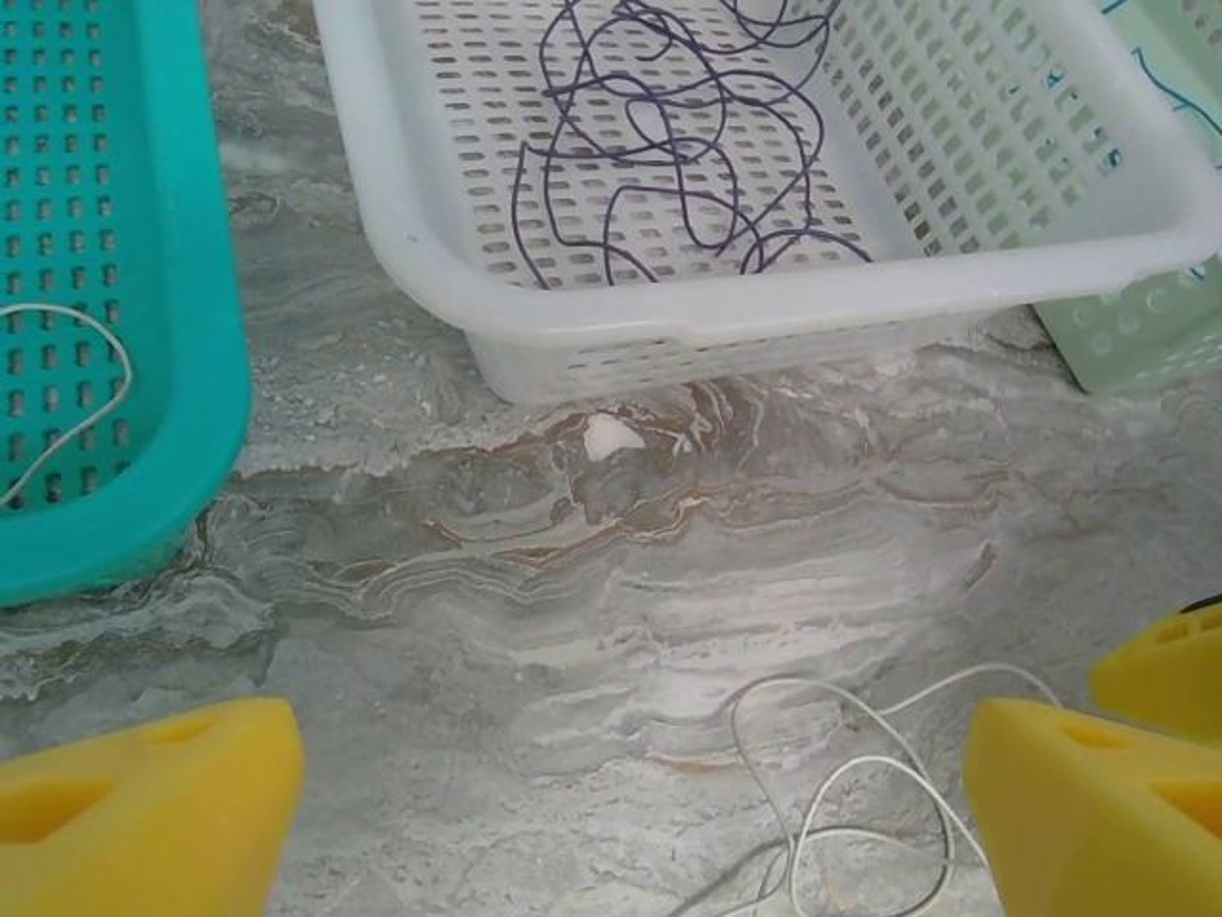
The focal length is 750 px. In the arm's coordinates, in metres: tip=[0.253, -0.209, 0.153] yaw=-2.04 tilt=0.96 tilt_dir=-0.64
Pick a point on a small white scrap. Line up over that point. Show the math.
Small white scrap: pixel (613, 434)
Where the gripper would land: (518, 810)
Gap right in the picture ≈ 0.026 m
Gap up in the picture ≈ 0.124 m
Picture right, in the arm's axes = (cos(yaw), sin(yaw)) = (cos(-2.04), sin(-2.04)) = (-0.452, -0.892)
Picture up, in the arm's axes = (-sin(yaw), cos(yaw)) = (0.892, -0.452)
Move = gap right · picture right + gap up · picture up = 0.026 · (-0.452, -0.892) + 0.124 · (0.892, -0.452) = (0.099, -0.079) m
Goal = tip + move = (0.253, -0.209) + (0.099, -0.079) = (0.352, -0.288) m
Length of the move = √(0.099² + (-0.079)²) = 0.127 m
Already lined up (within 0.02 m)? 0.127 ≥ 0.02, so no
